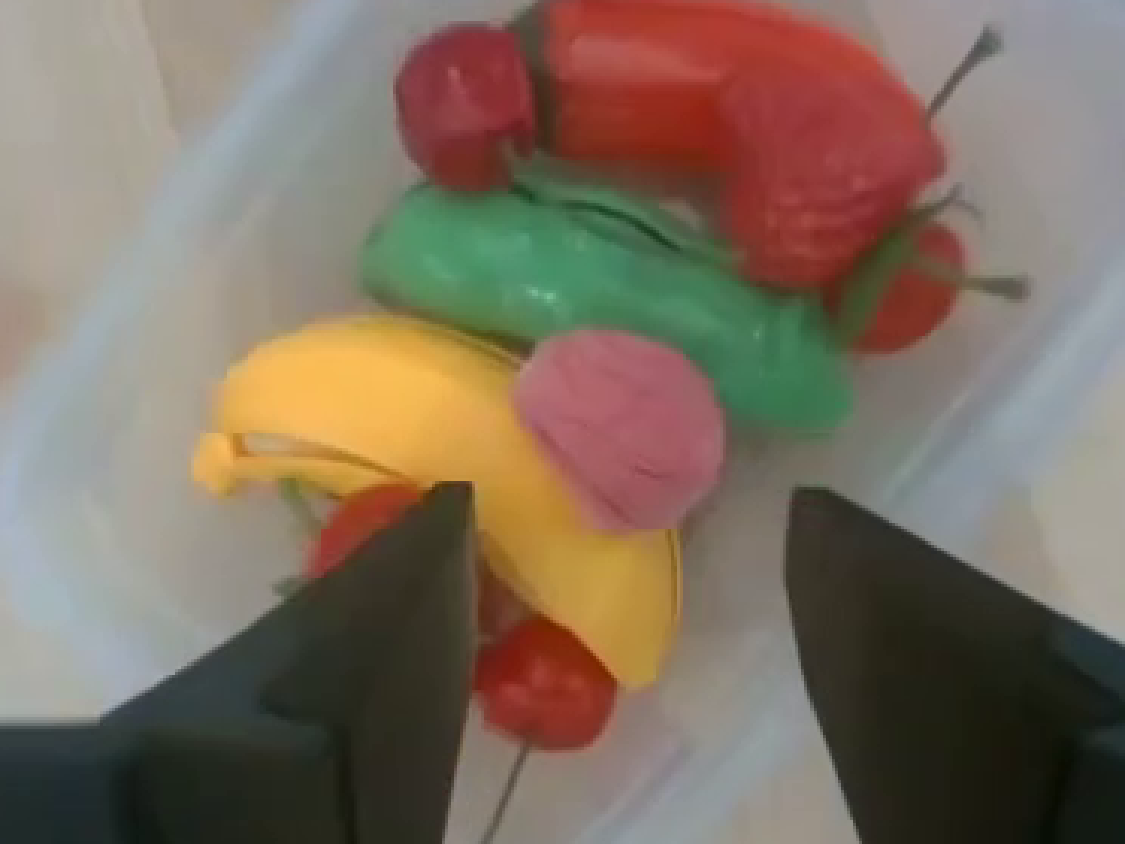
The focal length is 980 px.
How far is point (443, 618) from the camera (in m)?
0.093
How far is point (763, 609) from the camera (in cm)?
18.7
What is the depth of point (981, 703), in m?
0.069
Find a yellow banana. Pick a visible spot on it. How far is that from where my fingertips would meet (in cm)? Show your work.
Where the fingertips would meet: at (626, 560), depth ≈ 10.9 cm
Yellow banana: at (367, 400), depth ≈ 16.4 cm
Ahead = object depth - fingertip depth = 16.4 - 10.9 = 5.5 cm
Right of the fingertips ≈ -3.8 cm
Down from the fingertips ≈ -1.7 cm
Straight-line distance = sqrt(ahead^2 + right^2 + down^2) = sqrt(5.5^2 + (-3.8)^2 + (-1.7)^2) = 6.9 cm
